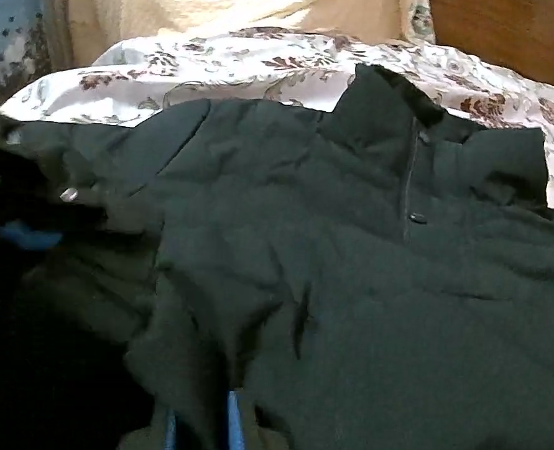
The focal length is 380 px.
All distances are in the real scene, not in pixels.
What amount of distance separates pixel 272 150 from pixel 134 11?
0.983 meters

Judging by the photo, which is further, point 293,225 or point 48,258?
point 293,225

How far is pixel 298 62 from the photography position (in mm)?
661

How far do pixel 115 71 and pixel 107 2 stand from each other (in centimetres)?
79.6

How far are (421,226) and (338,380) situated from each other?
15.3 cm

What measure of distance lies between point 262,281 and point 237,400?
3.99 inches

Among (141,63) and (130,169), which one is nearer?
(130,169)

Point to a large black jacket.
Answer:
(413, 318)

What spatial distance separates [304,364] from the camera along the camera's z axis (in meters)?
0.164

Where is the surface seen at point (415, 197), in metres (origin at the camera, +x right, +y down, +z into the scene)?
(0.115, -0.027, 0.304)

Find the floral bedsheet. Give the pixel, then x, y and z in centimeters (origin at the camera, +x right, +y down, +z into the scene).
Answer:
[257,63], at (-2.1, -28.3, 62.9)

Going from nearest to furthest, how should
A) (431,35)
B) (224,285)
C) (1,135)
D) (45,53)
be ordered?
(1,135), (224,285), (45,53), (431,35)

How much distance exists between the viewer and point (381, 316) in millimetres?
189

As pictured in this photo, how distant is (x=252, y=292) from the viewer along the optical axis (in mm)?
194

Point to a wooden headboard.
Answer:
(506, 20)

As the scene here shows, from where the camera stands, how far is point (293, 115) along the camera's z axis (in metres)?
0.361

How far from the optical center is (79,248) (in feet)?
0.524

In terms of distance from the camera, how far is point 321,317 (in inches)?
7.42

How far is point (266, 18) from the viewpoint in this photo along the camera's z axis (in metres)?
0.949

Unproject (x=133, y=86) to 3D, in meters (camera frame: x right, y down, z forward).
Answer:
(-0.173, -0.188, 0.452)
